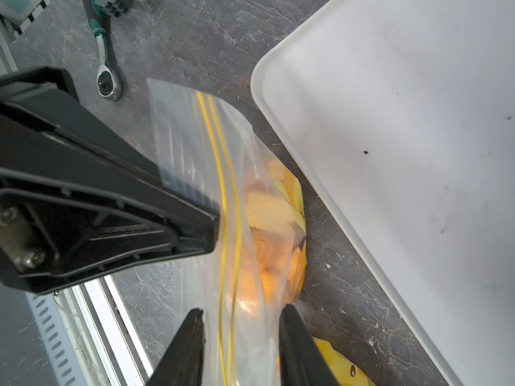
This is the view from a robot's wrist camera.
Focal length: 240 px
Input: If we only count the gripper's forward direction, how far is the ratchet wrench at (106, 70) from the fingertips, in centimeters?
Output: around 26.9 centimeters
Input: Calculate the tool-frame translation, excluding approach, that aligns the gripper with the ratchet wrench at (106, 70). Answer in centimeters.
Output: 16.9 centimeters left and 8.2 centimeters up
